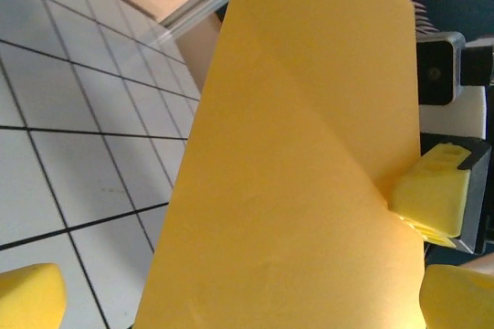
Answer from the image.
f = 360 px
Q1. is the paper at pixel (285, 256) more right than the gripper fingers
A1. yes

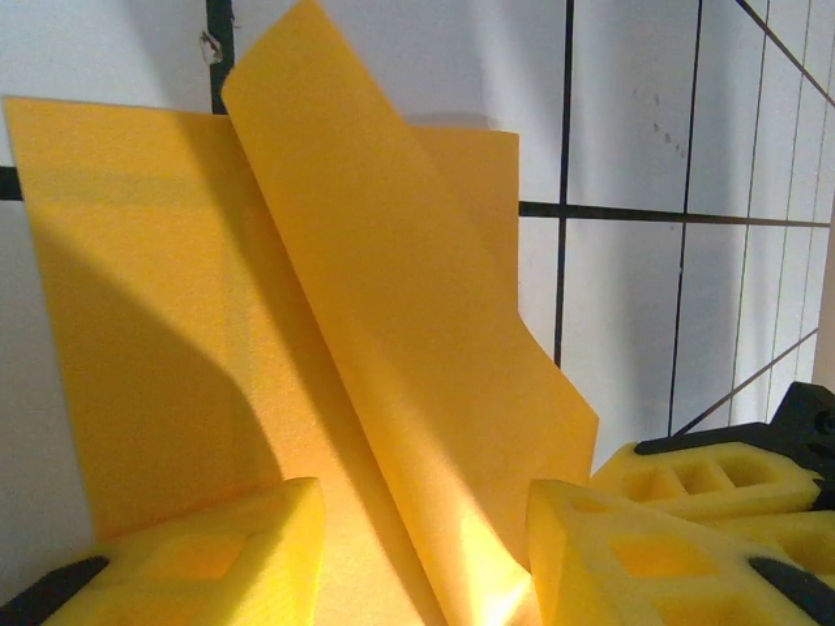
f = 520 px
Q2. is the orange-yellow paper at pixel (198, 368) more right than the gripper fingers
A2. no

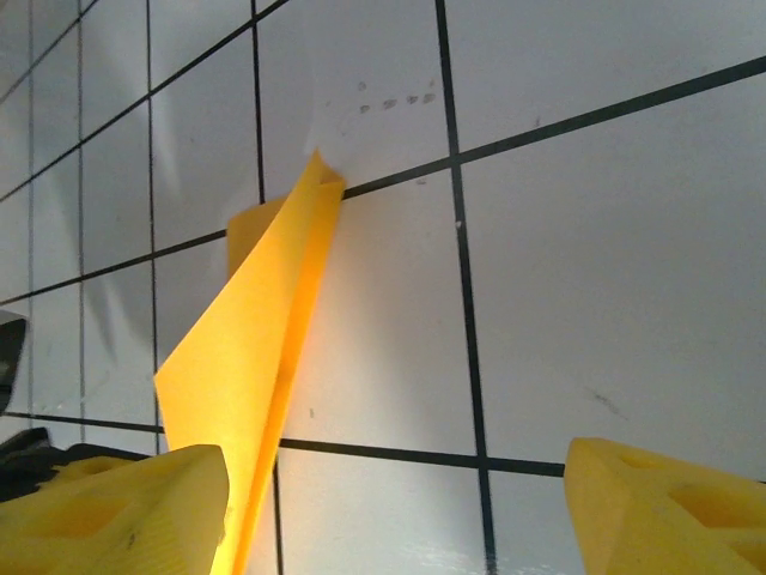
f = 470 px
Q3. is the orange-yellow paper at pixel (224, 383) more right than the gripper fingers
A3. no

